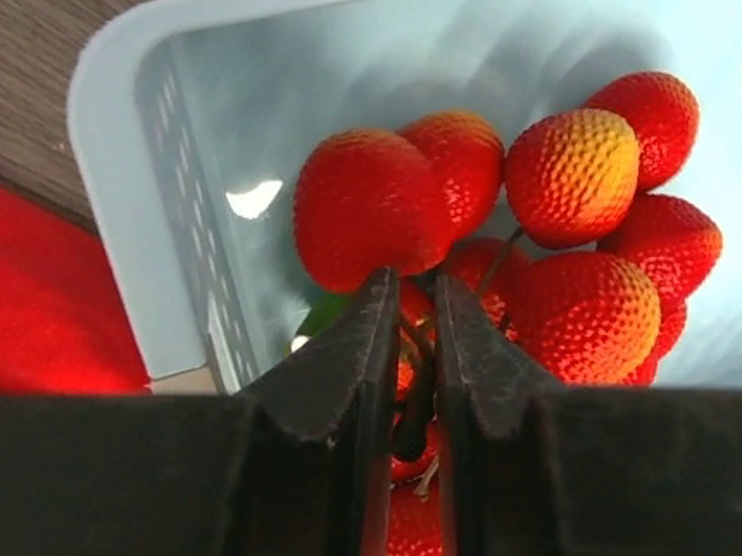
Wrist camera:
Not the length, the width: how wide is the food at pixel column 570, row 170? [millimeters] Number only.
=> 36
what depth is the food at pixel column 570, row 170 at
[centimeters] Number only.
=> 18
